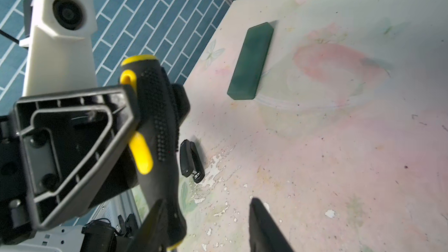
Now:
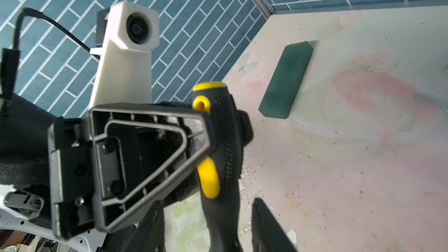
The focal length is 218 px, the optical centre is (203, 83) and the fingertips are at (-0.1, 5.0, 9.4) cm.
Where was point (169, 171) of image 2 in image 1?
[100, 153]
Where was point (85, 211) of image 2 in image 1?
[21, 213]
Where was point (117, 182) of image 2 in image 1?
[51, 176]
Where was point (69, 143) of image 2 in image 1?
out of view
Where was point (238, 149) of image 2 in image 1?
[170, 121]
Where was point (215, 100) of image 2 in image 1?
[141, 72]
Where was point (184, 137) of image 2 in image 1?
[109, 114]
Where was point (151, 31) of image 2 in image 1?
[86, 15]
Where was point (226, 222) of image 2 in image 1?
[164, 194]
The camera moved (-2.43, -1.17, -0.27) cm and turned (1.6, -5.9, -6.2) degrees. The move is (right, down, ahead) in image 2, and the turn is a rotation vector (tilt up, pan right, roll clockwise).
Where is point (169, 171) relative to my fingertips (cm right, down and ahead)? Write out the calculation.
Same point in image 1: (100, 153)
Lens distortion: small
With the camera's turn undone = (100, 153) rotated by (-1.6, 5.9, 6.2) degrees = (119, 147)
Parallax in x = 119 - 169 = -50 px
Pixels from centre = 119 - 203 = -84 px
Depth = (focal length · move right - pixels from centre · move ahead) / parallax = (218 · (-2.43) - (-84) · (-0.27)) / (-50) = (-529.74 - 22.68) / (-50) = -552.42 / (-50) = 11.0 cm
Right of the camera ≈ -1.7 cm
Down from the camera ≈ 4.2 cm
Offset = (right, down, depth) - fingertips = (-1.7, 4.2, 11.0) - (-0.1, 5.0, 9.4) = (-1.6, -0.8, 1.6) cm
Is that point where the fingertips would close? no
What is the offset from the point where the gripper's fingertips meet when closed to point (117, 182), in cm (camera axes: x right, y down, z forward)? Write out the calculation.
Same point in image 1: (51, 176)
Lens distortion: small
With the camera's turn undone = (51, 176) rotated by (-1.6, 5.9, 6.2) degrees = (72, 162)
Parallax in x = 72 - 117 = -45 px
Pixels from centre = 72 - 203 = -131 px
Depth = (focal length · move right - pixels from centre · move ahead) / parallax = (218 · (-2.43) - (-131) · (-0.27)) / (-45) = (-529.74 - 35.37) / (-45) = -565.11 / (-45) = 12.6 cm
Right of the camera ≈ -5.0 cm
Down from the camera ≈ 5.4 cm
Offset = (right, down, depth) - fingertips = (-5.0, 5.4, 12.6) - (-0.1, 5.0, 9.4) = (-4.9, 0.4, 3.2) cm
Is that point where the fingertips would close? no
